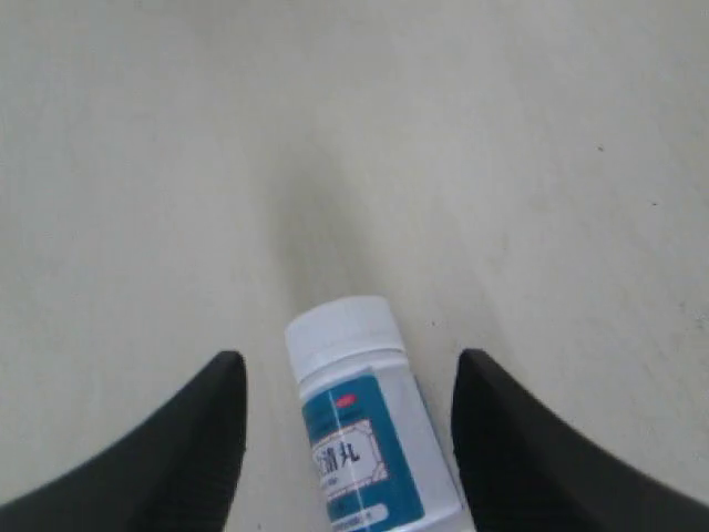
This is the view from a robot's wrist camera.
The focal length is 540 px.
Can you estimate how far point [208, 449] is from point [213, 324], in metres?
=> Roughly 0.123 m.
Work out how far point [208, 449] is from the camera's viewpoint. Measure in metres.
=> Roughly 0.089 m.
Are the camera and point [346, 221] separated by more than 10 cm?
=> Yes.
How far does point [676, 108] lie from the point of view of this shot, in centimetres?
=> Roughly 21.7 cm.
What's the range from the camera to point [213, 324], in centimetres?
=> Roughly 20.9 cm.
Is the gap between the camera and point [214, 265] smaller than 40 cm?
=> Yes.
